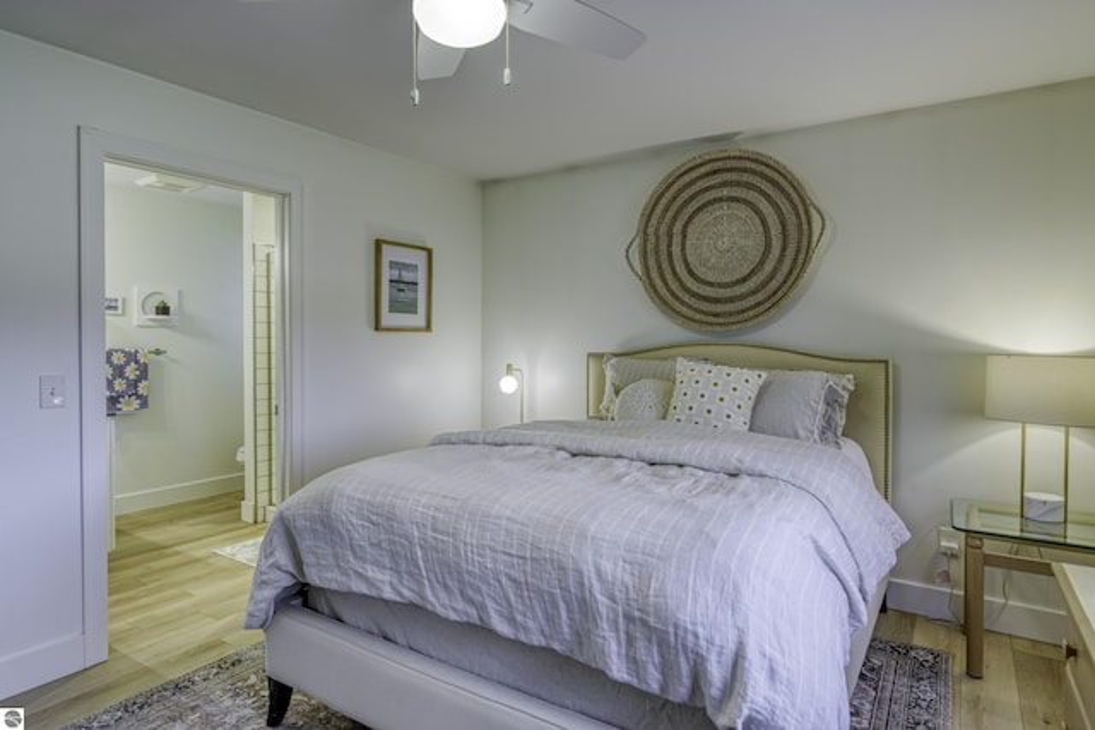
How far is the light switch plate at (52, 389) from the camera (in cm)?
233.8
